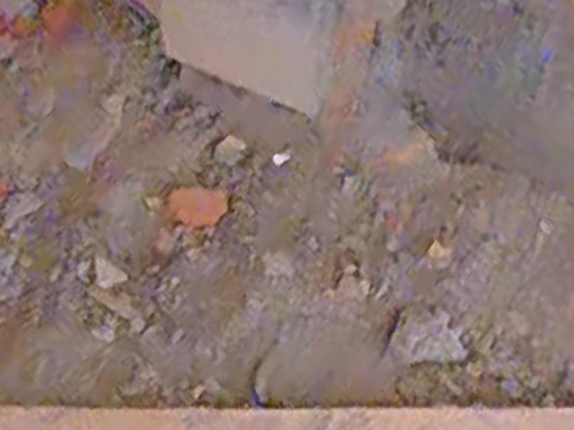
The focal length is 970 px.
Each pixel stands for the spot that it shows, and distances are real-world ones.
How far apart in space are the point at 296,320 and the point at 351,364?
5.7 centimetres

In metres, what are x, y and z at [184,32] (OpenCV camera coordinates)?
(-0.098, -0.174, 0.914)

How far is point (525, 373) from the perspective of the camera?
79.6 centimetres

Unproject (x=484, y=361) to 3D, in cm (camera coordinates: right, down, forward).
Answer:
(16.0, 11.9, 80.0)

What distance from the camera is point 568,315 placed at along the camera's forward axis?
0.842m

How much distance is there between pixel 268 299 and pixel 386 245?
0.444 ft

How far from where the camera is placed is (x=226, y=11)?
2.977 ft

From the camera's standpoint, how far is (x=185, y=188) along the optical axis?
893mm

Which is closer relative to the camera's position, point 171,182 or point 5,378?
point 5,378

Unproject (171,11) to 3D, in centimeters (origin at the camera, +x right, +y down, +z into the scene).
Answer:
(-11.0, -19.4, 91.2)

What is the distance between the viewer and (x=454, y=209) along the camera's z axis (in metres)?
0.923

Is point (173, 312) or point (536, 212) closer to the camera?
point (173, 312)

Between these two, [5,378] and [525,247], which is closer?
[5,378]

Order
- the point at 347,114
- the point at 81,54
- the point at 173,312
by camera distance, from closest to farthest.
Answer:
the point at 173,312
the point at 81,54
the point at 347,114

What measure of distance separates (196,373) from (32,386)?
11.9 centimetres

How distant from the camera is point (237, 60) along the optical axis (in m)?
0.930

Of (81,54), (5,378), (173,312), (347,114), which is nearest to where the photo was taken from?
(5,378)

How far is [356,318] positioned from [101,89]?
1.089ft

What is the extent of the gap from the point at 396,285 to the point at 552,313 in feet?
0.447

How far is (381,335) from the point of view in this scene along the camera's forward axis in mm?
793

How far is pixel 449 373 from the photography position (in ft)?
2.574

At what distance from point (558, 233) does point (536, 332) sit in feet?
0.401

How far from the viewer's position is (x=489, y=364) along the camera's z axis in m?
0.798
